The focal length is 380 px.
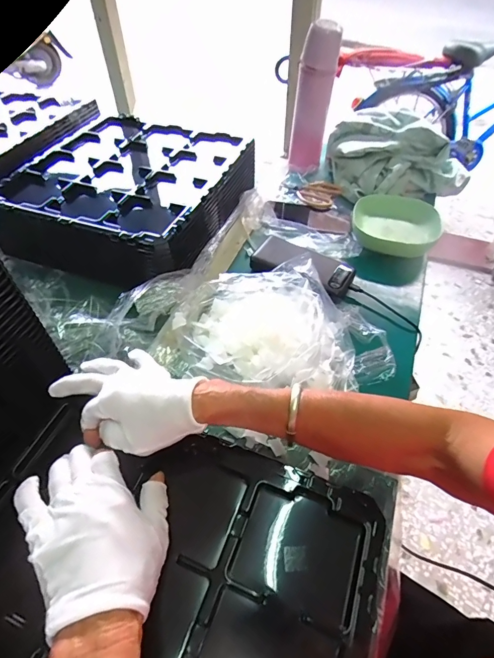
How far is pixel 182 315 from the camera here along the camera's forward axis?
0.493 metres

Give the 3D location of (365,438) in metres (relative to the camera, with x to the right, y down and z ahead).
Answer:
(0.101, 0.094, 0.327)

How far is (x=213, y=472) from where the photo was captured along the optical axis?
1.191 feet

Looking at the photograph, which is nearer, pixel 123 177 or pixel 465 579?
pixel 123 177

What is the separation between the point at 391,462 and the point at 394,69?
1627 millimetres

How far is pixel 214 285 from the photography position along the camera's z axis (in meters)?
0.531

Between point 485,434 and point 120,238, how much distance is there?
0.481 metres

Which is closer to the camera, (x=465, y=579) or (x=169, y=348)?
(x=169, y=348)

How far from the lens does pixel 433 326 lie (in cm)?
149.8

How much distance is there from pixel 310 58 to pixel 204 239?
1.197ft

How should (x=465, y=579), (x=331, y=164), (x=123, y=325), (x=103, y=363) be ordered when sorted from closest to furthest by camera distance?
(x=103, y=363)
(x=123, y=325)
(x=331, y=164)
(x=465, y=579)

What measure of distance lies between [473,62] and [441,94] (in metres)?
0.142

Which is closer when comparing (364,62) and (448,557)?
(448,557)

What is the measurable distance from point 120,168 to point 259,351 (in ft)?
1.470

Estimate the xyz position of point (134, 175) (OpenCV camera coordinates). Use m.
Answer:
(-0.201, -0.273, 0.681)

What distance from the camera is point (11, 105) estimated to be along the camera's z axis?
2.731 feet

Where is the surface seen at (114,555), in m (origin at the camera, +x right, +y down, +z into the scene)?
(-0.093, 0.160, 0.271)

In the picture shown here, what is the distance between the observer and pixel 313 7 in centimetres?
65.1

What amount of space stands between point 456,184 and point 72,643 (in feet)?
2.822

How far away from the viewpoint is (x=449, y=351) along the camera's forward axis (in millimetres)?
1440

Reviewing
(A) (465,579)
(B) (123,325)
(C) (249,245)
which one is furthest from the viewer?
(A) (465,579)

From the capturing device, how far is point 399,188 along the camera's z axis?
0.720 meters

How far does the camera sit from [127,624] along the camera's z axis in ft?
0.812
